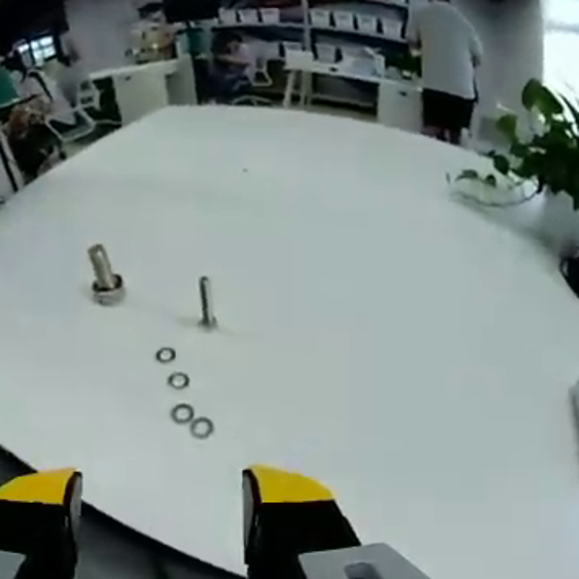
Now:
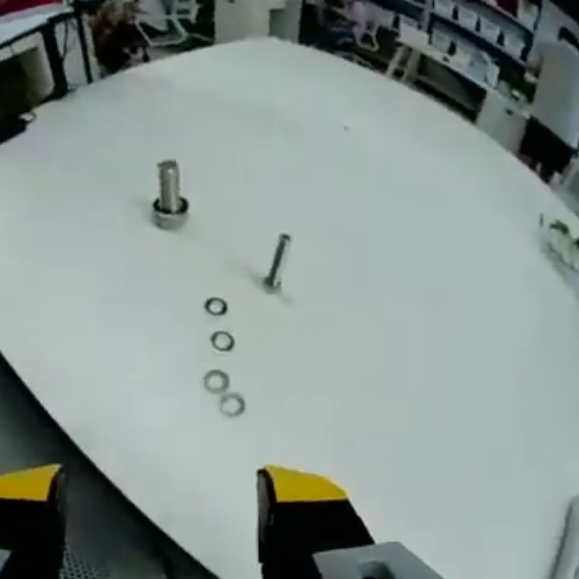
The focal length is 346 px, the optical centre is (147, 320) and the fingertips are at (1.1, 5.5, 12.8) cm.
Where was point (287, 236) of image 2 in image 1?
[206, 277]
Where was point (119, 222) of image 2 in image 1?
[65, 307]
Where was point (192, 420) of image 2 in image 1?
[169, 450]
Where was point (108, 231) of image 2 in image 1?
[59, 318]
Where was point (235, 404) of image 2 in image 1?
[204, 426]
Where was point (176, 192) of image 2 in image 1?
[109, 271]
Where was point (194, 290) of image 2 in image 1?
[143, 347]
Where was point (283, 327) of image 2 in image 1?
[231, 356]
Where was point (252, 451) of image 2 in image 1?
[232, 462]
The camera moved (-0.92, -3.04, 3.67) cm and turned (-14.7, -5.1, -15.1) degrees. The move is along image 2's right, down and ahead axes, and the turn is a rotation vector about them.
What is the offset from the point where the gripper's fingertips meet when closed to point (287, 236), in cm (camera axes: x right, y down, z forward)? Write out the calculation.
In image 1: (206, 277)
Lens distortion: too large to triangulate
Estimated depth ≈ 23.2 cm
Right of the camera ≈ 10.1 cm
Down from the camera ≈ -6.1 cm
Offset = (right, down, depth) - fingertips = (10.1, -6.1, 23.2) - (1.1, 5.5, 12.8) = (9.0, -11.6, 10.4) cm
Is that point where the fingertips would close? no
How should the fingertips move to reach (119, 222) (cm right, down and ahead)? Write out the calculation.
In image 1: (65, 307)
Lens distortion: too large to triangulate
Estimated depth ≈ 33.9 cm
Right of the camera ≈ -2.9 cm
Down from the camera ≈ -10.0 cm
Offset = (right, down, depth) - fingertips = (-2.9, -10.0, 33.9) - (1.1, 5.5, 12.8) = (-4.0, -15.5, 21.1) cm
Is that point where the fingertips would close? no
